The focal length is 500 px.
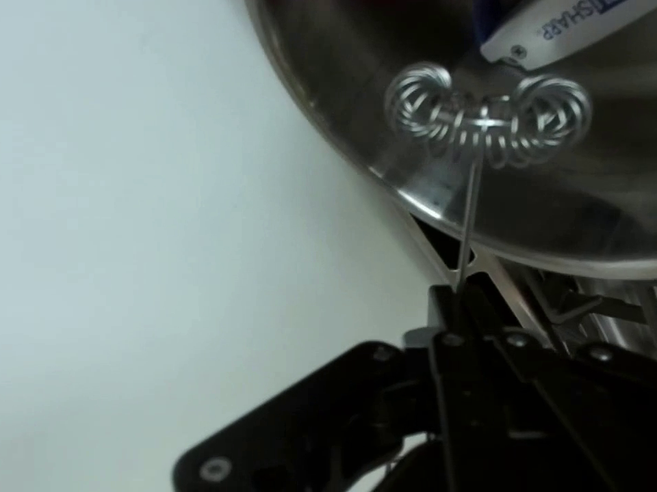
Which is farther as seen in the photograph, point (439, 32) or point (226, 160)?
point (226, 160)

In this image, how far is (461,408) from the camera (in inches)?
3.47

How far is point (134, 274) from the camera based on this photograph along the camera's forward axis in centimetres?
34.2

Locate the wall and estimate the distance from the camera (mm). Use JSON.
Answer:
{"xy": [120, 205], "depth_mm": 328}

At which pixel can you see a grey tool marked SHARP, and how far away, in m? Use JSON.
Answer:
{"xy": [570, 30], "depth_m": 0.196}

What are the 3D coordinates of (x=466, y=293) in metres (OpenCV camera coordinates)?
(0.041, 0.014, 0.147)

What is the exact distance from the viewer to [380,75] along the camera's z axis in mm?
229

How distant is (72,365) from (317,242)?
18.6 cm

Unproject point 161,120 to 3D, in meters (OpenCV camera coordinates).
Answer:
(-0.106, -0.080, 0.325)

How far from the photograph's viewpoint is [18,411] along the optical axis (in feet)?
1.08

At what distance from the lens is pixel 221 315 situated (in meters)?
0.37

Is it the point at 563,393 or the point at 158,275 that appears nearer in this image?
the point at 563,393

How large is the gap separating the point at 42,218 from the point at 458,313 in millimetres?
274

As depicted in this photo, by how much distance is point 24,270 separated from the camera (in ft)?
1.03

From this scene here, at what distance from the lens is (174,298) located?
0.36 m

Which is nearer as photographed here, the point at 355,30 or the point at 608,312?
the point at 355,30

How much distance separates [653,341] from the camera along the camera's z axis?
14.92 inches

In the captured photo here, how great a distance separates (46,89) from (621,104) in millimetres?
301

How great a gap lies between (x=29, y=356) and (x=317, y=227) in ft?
0.68
